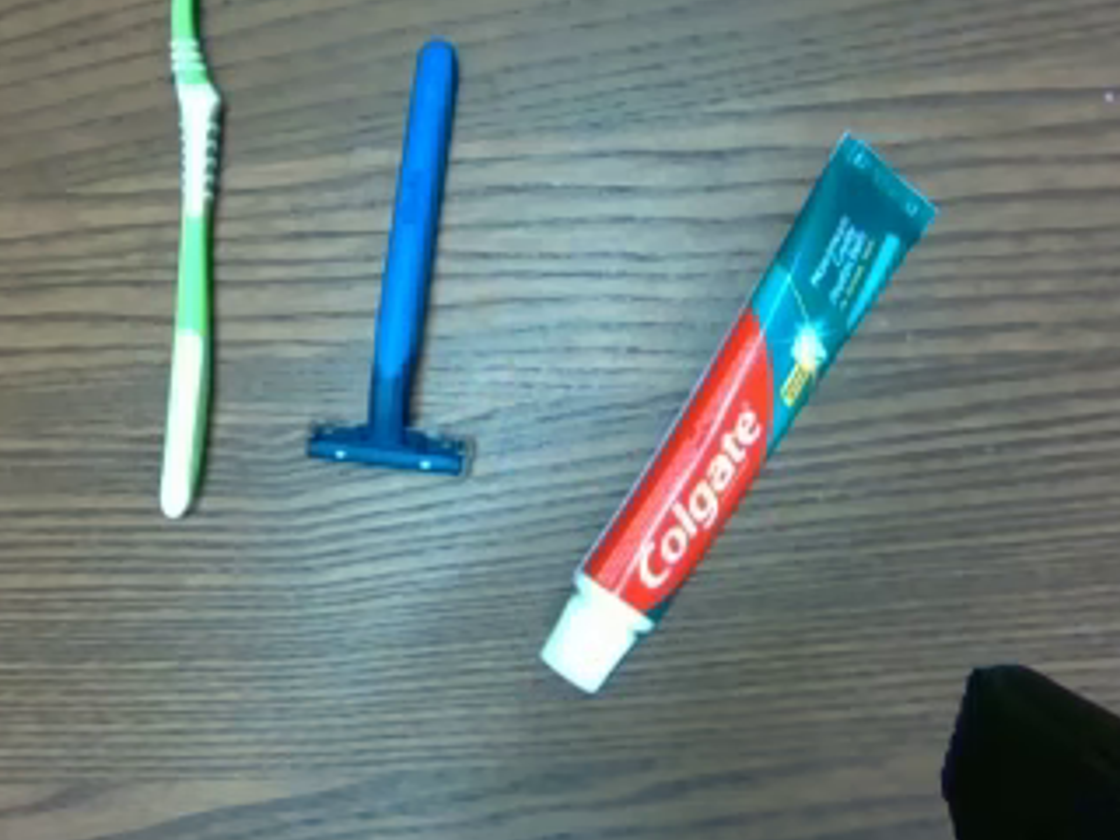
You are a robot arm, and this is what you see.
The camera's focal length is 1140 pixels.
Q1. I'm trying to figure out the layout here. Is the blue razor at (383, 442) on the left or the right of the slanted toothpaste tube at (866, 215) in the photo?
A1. Left.

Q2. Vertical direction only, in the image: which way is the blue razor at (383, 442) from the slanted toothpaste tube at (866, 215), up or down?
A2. Down.

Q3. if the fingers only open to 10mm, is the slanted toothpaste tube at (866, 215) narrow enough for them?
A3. No.

